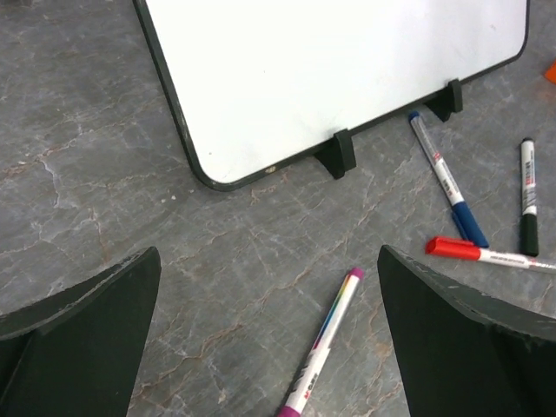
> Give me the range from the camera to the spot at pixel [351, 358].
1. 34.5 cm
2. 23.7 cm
2.
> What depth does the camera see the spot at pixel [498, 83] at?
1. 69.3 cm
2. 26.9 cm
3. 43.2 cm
3.
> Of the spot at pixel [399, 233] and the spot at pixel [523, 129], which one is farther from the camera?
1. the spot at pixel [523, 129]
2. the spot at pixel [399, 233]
1.
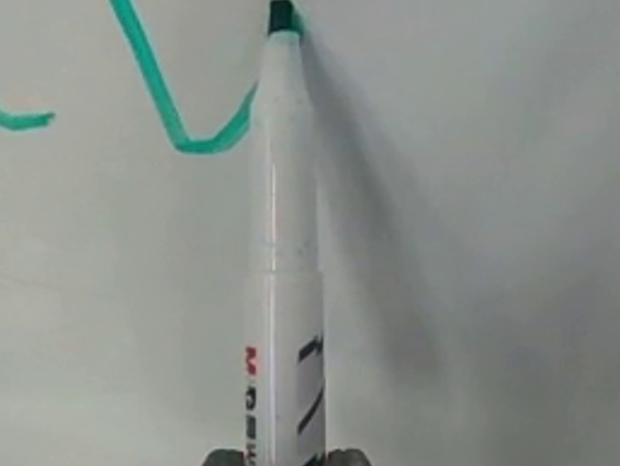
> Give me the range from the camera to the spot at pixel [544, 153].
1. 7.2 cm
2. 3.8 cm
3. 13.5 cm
3.
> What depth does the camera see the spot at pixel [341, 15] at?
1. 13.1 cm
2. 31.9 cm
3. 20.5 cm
1.
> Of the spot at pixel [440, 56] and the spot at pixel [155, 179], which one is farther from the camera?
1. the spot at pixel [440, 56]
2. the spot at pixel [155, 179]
2.
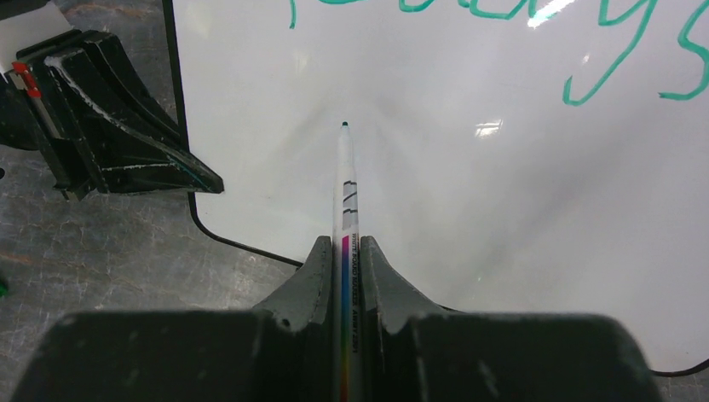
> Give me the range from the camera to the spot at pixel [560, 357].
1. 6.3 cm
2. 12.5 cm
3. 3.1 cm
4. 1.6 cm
3.
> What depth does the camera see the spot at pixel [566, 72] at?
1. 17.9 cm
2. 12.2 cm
1.
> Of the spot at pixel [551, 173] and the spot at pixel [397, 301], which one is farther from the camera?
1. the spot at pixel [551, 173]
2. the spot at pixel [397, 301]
1.
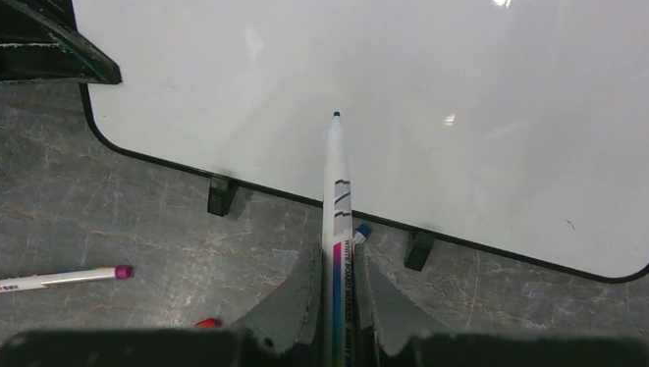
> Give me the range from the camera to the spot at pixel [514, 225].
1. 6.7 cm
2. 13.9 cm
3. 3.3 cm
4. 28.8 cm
4.
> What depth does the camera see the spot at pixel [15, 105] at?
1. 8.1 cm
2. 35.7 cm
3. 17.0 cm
2.
